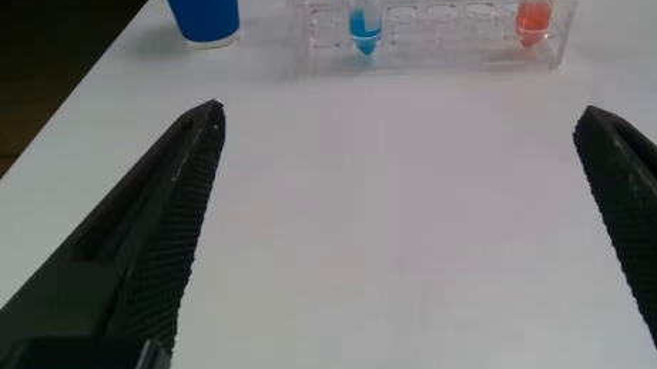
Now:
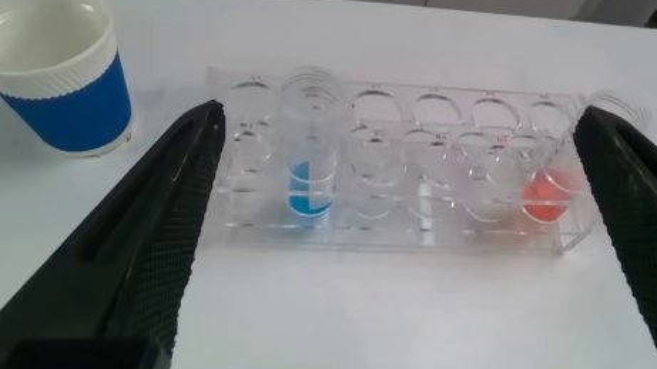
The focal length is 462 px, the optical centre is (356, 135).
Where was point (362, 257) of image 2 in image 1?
[406, 78]
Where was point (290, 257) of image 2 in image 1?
[355, 81]
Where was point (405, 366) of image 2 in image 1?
[442, 124]
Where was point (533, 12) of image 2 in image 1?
hidden
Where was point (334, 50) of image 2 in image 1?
hidden
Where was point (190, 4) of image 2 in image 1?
out of view
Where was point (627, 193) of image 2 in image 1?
on the gripper
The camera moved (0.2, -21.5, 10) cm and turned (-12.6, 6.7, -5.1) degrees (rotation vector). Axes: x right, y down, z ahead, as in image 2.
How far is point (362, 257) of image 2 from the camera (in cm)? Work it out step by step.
Match in image 1: (406, 78)
Lens distortion: small
With the camera's turn undone = (406, 78) rotated by (12.6, -6.7, 5.1) degrees = (363, -26)
Shift in y = -26 - 257 = -283 px
Pixels from centre = -26 - 135 = -161 px
Depth = (focal length * move down - pixels from centre * move ahead) / shift = (462 * (-21.5) - (-161) * 10) / (-283) = (-9933 - (-1610)) / (-283) = -8323 / (-283) = 29.4 cm
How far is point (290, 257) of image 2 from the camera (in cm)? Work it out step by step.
Match in image 1: (355, 81)
Lens distortion: small
With the camera's turn undone = (355, 81) rotated by (12.6, -6.7, 5.1) degrees = (309, -30)
Shift in y = -30 - 257 = -287 px
Pixels from centre = -30 - 135 = -165 px
Depth = (focal length * move down - pixels from centre * move ahead) / shift = (462 * (-21.5) - (-165) * 10) / (-287) = (-9933 - (-1650)) / (-287) = -8283 / (-287) = 28.9 cm
